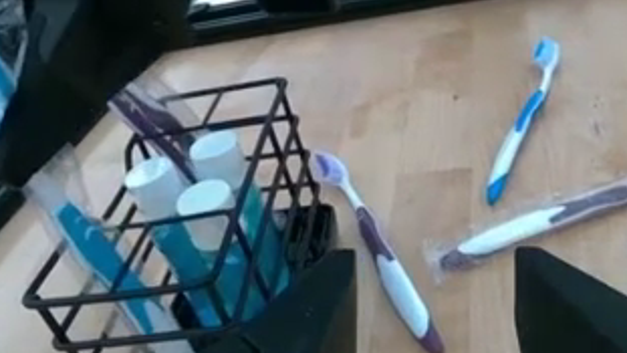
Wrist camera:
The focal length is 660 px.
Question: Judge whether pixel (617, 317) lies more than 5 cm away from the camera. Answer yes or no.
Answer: yes

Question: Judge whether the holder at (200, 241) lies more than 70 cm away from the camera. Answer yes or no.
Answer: no

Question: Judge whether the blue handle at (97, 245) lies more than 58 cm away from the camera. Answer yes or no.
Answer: no

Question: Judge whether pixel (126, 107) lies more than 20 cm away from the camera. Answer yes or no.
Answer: yes

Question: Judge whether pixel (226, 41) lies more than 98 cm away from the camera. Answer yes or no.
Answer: no

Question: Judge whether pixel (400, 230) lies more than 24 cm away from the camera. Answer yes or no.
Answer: yes

